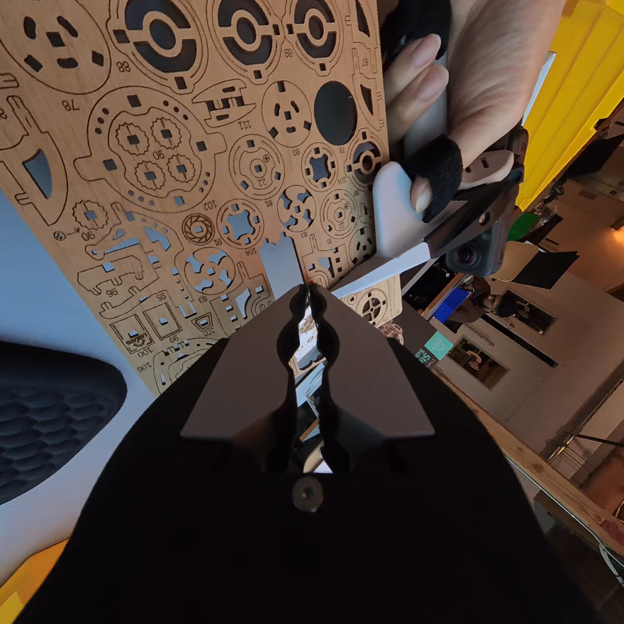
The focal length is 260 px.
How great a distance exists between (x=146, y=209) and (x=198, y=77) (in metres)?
0.050

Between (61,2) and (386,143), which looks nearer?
(61,2)

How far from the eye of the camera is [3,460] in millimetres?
156

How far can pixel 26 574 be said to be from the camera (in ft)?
0.866

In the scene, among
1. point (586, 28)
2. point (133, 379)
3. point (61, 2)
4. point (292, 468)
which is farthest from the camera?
point (292, 468)

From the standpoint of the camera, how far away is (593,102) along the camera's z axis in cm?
32.2

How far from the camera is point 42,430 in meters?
0.162

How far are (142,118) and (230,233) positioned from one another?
0.047m

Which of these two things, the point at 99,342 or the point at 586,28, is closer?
the point at 99,342

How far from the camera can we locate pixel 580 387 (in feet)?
12.527

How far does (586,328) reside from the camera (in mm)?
4014

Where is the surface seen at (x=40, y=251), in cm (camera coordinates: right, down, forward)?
(-12.5, -2.8, 12.1)

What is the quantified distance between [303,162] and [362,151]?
37 mm

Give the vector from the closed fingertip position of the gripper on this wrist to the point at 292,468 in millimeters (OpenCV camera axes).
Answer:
(-82, 690, 981)

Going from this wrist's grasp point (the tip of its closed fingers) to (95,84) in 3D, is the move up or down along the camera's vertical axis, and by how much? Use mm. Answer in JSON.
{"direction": "up", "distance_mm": 56}

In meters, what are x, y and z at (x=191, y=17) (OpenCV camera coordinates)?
(-0.040, -0.097, 0.087)

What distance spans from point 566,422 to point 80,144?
17.836 ft

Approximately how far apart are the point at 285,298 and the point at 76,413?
16.9 cm

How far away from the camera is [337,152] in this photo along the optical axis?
13.0cm

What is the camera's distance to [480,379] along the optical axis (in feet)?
13.851

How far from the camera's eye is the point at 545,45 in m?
0.121

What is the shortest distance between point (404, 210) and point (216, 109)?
0.339ft

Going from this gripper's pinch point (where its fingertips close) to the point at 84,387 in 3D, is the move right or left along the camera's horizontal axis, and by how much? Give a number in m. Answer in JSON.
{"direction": "left", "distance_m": 0.141}

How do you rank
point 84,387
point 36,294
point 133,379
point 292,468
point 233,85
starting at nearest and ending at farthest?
1. point 233,85
2. point 36,294
3. point 84,387
4. point 133,379
5. point 292,468

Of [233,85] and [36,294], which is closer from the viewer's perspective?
[233,85]

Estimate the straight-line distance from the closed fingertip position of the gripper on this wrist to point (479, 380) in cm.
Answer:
500.7

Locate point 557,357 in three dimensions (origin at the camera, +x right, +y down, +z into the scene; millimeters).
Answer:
(3766, 689, 4010)
